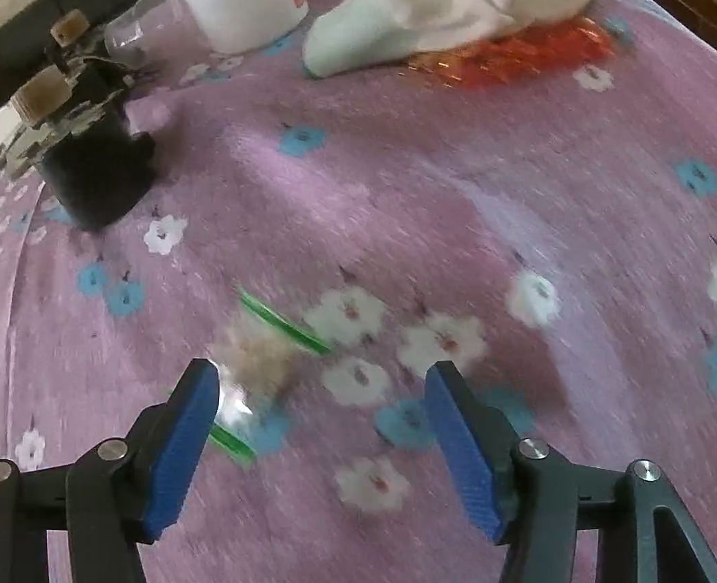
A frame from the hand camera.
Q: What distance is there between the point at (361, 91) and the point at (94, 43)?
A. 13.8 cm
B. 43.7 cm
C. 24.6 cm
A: C
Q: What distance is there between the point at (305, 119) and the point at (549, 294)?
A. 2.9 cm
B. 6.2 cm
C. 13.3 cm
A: C
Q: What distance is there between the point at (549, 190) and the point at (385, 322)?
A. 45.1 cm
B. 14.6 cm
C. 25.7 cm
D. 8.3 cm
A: D
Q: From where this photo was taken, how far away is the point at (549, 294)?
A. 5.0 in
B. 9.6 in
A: A
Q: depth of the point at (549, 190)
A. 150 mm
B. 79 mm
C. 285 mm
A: A
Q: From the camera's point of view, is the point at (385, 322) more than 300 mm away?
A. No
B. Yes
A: A
